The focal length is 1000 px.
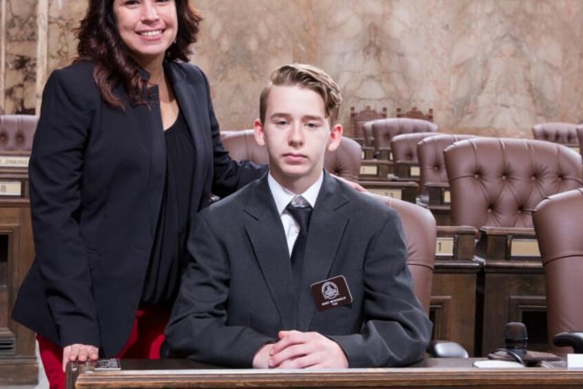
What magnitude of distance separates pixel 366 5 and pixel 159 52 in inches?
511

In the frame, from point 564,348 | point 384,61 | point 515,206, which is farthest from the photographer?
point 384,61

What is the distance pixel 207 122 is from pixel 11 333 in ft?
9.34

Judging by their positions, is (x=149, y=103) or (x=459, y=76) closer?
(x=149, y=103)

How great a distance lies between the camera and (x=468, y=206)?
5.22m

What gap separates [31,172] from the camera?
2224 millimetres

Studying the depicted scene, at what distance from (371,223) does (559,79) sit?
13.6 m

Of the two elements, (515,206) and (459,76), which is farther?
(459,76)

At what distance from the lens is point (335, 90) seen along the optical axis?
6.96ft

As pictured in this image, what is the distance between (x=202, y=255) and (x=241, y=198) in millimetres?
149

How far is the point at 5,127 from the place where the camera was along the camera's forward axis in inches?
333

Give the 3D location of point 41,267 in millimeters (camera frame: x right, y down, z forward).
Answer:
(-550, 161, 2193)

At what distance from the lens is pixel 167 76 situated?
2436mm

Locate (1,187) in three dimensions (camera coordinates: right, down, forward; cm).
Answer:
(-141, -4, 485)

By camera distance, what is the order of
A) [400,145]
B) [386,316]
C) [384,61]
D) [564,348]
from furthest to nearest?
[384,61], [400,145], [564,348], [386,316]

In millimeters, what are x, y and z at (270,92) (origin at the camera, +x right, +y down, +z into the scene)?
(-44, -213, 2104)

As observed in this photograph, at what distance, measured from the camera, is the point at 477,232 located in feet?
12.6

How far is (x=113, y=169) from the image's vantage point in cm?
224

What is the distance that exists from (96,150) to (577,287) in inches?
56.2

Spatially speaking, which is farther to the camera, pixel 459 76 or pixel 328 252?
pixel 459 76

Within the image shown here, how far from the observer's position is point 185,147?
237 cm

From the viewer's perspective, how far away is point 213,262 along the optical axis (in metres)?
2.08

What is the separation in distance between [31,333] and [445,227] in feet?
7.36
